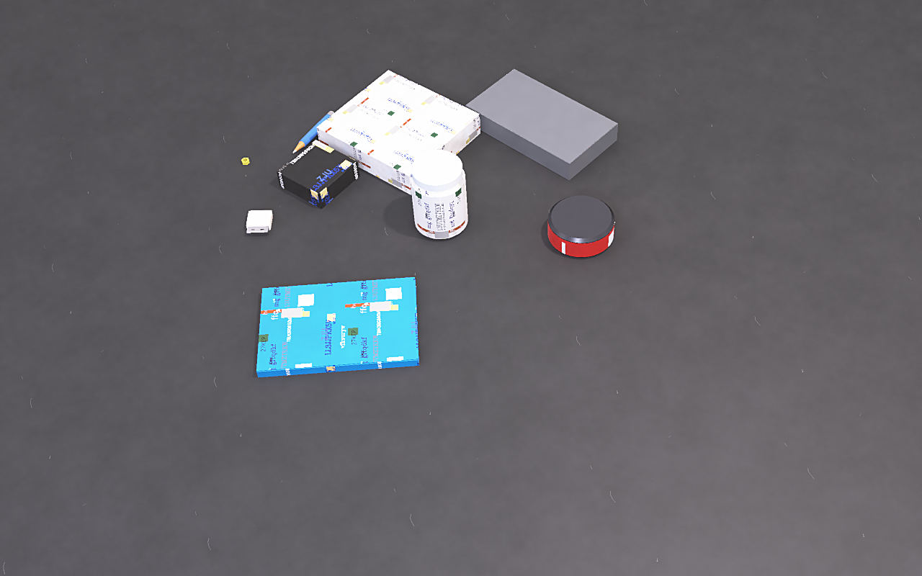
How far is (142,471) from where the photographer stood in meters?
1.352

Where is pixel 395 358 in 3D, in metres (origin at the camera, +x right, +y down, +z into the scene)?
(-0.077, 0.083, 1.427)

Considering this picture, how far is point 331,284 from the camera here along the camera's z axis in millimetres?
1510

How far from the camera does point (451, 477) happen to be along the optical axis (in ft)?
4.355

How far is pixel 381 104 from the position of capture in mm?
1695

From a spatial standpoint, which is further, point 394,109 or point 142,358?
point 394,109

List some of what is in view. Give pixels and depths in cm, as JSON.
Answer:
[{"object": "book", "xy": [338, 327], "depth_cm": 146.2}, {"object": "marker", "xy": [311, 133], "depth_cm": 170.2}]

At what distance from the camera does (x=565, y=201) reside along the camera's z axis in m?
1.553

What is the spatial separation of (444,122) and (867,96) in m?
0.605

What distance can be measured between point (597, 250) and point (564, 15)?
0.512 meters

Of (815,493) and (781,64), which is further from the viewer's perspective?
(781,64)

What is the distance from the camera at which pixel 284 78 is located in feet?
5.917

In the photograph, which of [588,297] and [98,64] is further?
[98,64]

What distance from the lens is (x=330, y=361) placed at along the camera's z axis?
1428 millimetres

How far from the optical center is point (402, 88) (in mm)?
1716

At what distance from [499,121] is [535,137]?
0.061 m

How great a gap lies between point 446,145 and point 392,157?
7.6 cm

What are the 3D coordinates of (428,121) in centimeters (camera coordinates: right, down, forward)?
(-4.5, -23.1, 166.7)
